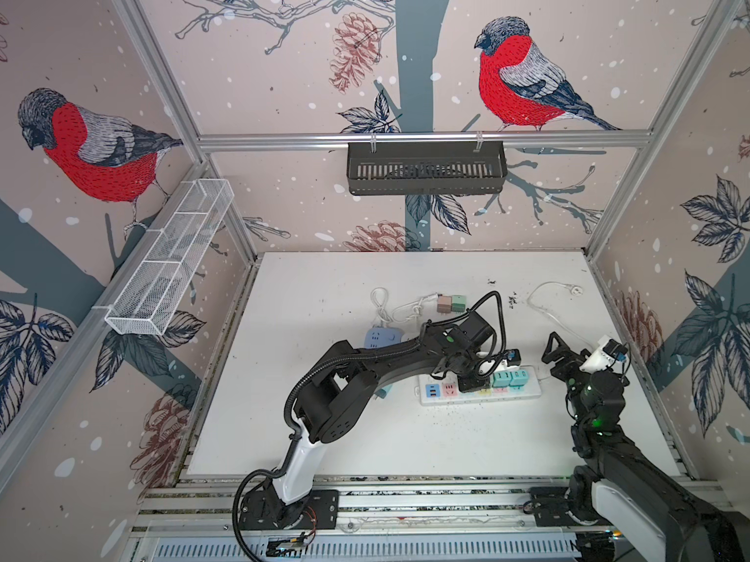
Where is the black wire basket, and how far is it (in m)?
(403, 169), 1.076 m
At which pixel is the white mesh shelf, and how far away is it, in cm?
(198, 203), 92.6 cm
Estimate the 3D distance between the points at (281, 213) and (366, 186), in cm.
37.3
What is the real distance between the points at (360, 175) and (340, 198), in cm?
18.9
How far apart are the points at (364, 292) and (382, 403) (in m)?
0.359
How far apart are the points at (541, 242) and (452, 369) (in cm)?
74.2
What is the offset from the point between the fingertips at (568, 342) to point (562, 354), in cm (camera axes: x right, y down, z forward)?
-5.2, 1.2, -8.5
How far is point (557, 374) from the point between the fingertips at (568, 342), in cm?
10.8
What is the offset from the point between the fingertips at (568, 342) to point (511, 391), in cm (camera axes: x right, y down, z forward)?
-12.4, 12.8, 3.6
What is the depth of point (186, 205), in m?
0.872
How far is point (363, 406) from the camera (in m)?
0.521
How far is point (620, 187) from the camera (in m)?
1.063
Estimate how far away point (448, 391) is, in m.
0.889
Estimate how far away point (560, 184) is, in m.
1.078
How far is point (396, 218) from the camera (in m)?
1.180
